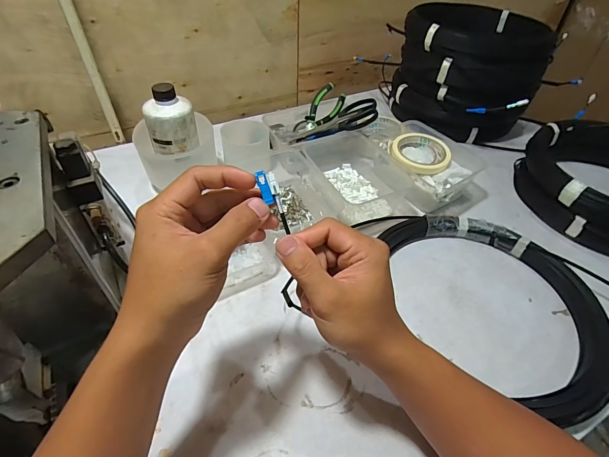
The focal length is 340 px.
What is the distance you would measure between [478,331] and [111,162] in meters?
0.66

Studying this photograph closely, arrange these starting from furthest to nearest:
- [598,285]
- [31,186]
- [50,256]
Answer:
[598,285]
[50,256]
[31,186]

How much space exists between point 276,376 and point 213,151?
1.243 ft

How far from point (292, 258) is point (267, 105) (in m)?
0.76

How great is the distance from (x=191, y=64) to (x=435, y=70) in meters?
0.51

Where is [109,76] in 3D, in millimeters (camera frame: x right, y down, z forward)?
(-396, -308, 699)

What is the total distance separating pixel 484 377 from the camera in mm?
379

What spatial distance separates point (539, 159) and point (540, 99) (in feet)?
3.05

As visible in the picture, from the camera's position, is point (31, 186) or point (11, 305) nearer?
point (31, 186)

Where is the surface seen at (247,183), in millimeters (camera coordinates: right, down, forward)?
(-42, -33, 256)

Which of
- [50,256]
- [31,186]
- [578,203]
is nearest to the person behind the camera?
[31,186]

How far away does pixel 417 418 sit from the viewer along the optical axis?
288 millimetres

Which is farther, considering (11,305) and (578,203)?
(578,203)

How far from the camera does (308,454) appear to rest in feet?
1.07

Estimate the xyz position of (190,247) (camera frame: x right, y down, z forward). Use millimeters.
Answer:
(-72, 12, 218)

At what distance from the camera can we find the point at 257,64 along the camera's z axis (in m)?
0.84

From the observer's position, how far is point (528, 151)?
23.23 inches

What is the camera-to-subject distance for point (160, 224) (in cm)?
23.3

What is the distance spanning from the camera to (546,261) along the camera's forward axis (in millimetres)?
469

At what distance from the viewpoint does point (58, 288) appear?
0.33m

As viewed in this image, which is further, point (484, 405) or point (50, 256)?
point (50, 256)

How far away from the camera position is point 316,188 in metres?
0.59

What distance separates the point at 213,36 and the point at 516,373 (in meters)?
0.81
